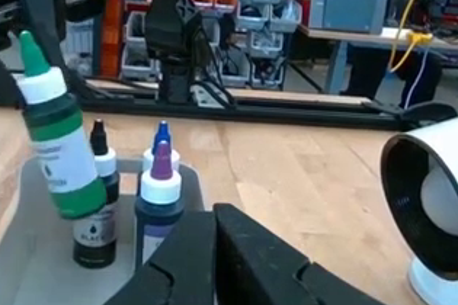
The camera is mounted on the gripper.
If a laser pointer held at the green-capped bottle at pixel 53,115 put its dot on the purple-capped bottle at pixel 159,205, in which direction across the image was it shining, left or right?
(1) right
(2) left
(1)
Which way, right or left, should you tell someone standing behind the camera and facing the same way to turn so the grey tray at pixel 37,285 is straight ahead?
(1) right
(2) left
(2)
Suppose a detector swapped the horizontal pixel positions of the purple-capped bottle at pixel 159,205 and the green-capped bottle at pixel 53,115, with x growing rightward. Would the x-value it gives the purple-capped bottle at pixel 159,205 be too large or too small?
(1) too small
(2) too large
(1)
